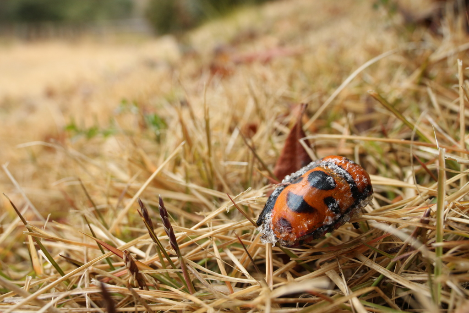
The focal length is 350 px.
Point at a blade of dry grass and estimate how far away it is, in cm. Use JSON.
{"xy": [440, 223], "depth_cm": 6.8}
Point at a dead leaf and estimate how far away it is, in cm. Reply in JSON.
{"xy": [293, 150], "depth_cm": 10.6}
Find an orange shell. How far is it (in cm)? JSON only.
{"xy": [314, 201], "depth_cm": 7.2}
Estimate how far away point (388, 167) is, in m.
0.118
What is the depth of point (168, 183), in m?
0.125
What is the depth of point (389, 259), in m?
0.079
